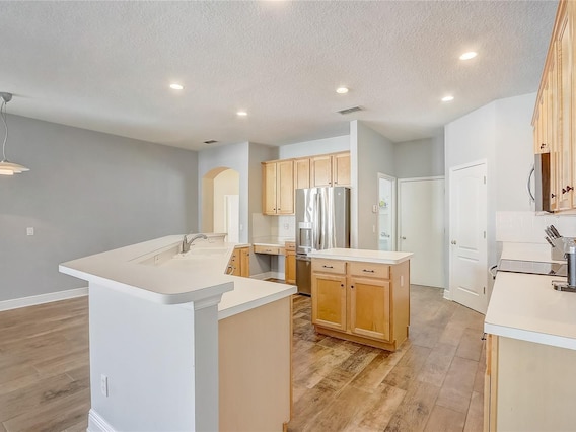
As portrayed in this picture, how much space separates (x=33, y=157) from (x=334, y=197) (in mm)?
4534

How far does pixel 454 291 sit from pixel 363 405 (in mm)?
3116

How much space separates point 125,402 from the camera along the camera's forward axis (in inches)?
61.1

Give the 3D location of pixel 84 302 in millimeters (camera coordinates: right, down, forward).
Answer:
(-3118, 1331, 4573)

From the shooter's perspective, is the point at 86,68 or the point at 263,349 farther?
the point at 86,68

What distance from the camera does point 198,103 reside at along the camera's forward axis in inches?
149

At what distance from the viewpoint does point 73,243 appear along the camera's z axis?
4.81 meters

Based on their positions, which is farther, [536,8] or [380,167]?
[380,167]

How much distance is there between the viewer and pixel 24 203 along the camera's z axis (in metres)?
4.33

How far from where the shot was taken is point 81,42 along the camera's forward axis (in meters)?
2.42

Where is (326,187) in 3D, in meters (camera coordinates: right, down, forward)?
(0.64, -0.49, 4.94)

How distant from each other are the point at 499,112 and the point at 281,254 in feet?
12.8

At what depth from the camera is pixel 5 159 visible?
415cm

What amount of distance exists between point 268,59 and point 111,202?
4117 millimetres

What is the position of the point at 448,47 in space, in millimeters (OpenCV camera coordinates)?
(1354, -1421, 2461)

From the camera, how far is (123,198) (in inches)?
215

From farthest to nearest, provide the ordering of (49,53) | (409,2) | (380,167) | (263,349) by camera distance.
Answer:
(380,167), (49,53), (409,2), (263,349)

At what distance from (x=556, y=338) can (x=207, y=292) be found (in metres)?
1.19

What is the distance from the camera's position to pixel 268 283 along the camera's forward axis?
1.68m

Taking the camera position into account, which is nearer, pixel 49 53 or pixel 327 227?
pixel 49 53

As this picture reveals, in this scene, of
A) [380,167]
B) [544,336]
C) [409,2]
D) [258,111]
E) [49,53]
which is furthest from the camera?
[380,167]

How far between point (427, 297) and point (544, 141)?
306 centimetres

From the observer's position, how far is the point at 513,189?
360 centimetres
